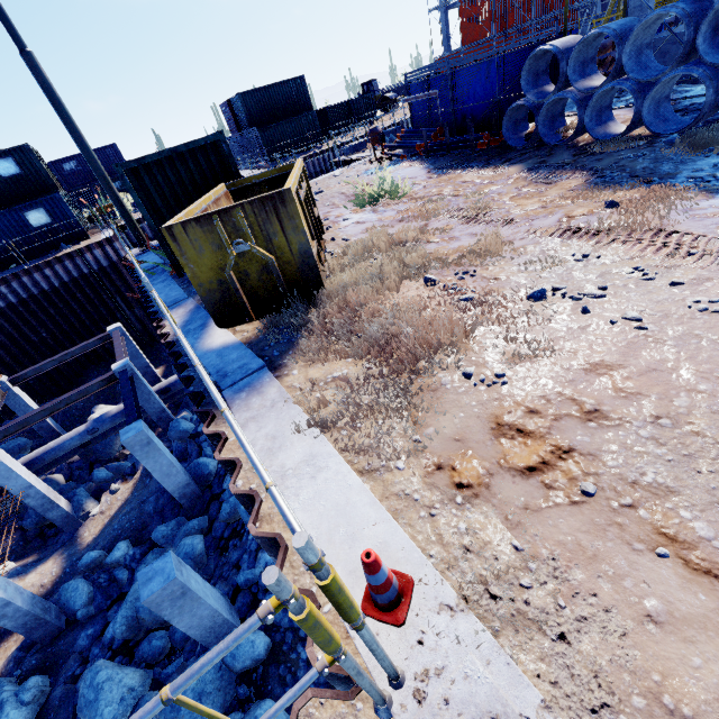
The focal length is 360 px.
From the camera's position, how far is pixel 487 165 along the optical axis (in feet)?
35.2

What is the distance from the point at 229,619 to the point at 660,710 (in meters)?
7.88

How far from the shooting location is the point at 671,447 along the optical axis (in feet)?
7.86

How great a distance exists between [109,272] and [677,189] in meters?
24.0

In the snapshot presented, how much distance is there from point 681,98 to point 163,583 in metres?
15.1

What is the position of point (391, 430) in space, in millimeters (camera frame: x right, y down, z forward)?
(282, 628, 3164)

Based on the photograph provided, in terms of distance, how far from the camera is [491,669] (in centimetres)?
175

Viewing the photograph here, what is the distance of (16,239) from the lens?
63.7ft

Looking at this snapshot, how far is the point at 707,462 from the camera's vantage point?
2.27 metres

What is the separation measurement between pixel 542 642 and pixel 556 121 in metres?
12.6

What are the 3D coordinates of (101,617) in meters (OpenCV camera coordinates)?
(-7.39, 7.39, 10.30)

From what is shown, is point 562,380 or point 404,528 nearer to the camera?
point 404,528

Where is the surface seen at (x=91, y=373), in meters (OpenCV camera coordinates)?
(-15.77, 0.83, 21.16)

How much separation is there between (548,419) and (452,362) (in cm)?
98

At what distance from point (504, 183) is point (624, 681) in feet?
30.5

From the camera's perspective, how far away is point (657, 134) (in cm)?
799

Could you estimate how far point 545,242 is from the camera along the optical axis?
5.52m

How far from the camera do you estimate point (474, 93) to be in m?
12.5

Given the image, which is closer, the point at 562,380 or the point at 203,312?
the point at 562,380

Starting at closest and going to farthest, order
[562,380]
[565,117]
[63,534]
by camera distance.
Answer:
1. [562,380]
2. [565,117]
3. [63,534]

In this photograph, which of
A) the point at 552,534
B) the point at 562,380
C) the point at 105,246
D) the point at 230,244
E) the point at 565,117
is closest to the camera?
the point at 552,534

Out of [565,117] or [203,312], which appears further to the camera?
[565,117]

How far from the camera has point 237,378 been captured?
14.8 ft
